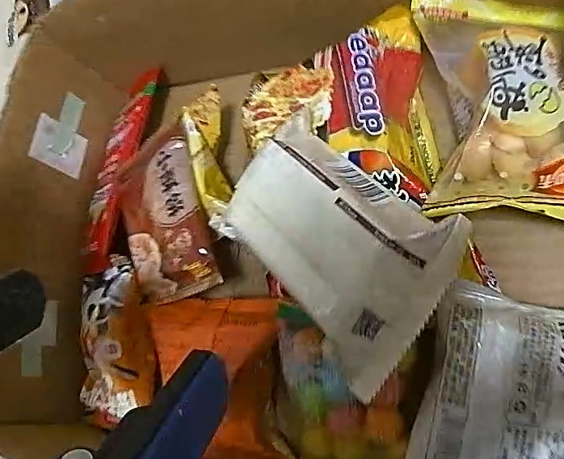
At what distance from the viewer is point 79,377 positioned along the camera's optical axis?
13.14 inches

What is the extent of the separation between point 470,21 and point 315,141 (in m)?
0.105

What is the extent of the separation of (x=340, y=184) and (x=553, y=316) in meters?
0.112

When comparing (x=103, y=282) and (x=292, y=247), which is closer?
(x=292, y=247)

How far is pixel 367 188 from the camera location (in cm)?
20.5

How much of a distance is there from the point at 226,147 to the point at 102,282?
0.403 ft

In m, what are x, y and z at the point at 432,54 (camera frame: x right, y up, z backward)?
(0.077, 0.093, -0.244)

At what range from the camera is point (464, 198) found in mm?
215

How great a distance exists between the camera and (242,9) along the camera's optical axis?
0.283 metres

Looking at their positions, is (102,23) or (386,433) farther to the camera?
(102,23)

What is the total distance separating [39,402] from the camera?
30.1cm

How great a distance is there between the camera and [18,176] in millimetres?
306

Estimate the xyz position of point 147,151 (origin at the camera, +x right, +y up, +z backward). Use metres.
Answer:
(-0.087, 0.047, -0.309)

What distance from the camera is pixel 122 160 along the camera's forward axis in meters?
0.334

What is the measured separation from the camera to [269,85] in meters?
0.292

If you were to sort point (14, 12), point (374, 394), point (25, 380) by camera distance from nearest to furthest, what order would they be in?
point (374, 394), point (25, 380), point (14, 12)

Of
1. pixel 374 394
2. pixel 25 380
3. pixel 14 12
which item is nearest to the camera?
pixel 374 394

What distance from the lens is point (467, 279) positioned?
216 mm

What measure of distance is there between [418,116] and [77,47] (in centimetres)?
25.3

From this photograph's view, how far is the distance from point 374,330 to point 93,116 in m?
0.276

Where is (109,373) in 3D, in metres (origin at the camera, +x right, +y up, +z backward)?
(-0.111, -0.087, -0.290)

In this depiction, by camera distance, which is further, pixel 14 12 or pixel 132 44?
pixel 14 12

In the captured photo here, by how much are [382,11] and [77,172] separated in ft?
0.786
